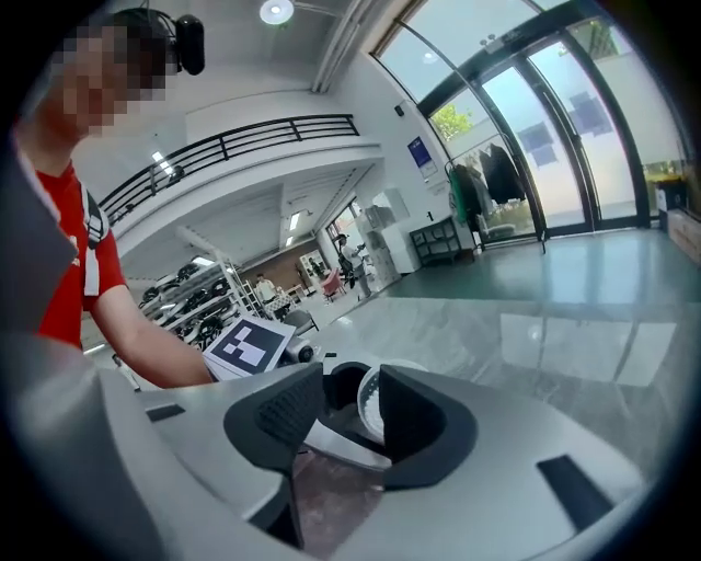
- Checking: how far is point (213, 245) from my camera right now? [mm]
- Seen from the camera, point (213, 245) lies at a depth of 3015 millimetres.
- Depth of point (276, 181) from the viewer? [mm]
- Point (276, 181) is at a depth of 2010 millimetres.
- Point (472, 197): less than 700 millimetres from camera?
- No.
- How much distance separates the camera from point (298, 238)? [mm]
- Point (298, 238) sits 4912 millimetres from the camera.
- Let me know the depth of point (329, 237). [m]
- In this image, the depth of point (329, 237) is roughly 4.767 metres.
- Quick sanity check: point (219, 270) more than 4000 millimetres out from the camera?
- No.
